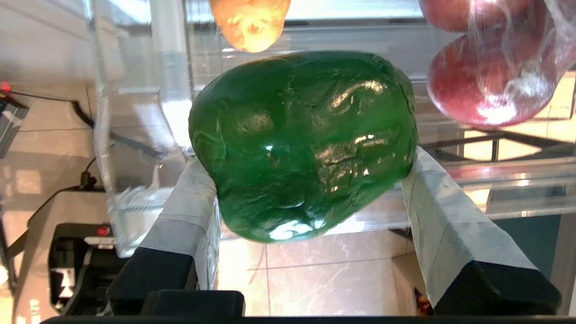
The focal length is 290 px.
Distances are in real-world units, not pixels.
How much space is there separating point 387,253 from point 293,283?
417mm

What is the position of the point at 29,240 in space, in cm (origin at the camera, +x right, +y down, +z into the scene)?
(-79.0, 23.8, 86.9)

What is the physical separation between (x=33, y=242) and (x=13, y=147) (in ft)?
1.384

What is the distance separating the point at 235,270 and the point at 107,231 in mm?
501

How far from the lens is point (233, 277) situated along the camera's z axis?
117.0cm

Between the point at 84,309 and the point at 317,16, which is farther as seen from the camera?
the point at 84,309

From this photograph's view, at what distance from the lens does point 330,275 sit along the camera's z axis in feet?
3.977

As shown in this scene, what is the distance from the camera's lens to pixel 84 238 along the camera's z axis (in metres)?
0.870

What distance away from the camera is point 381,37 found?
1.115 feet

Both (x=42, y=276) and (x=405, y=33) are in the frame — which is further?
(x=42, y=276)

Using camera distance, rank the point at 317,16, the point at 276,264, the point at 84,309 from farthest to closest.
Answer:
the point at 276,264
the point at 84,309
the point at 317,16

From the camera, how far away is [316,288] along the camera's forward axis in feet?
3.994

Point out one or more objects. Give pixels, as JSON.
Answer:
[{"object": "pepper", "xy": [301, 144]}, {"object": "potato", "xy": [249, 20]}, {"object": "thin plastic bag", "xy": [490, 77]}]

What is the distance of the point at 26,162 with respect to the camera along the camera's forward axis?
1.065m

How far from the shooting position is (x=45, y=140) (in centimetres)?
105.6

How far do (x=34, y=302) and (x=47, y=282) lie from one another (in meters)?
0.071

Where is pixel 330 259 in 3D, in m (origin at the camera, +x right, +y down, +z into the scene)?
(0.171, 0.401, 1.200)

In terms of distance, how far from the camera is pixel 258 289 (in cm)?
118.9
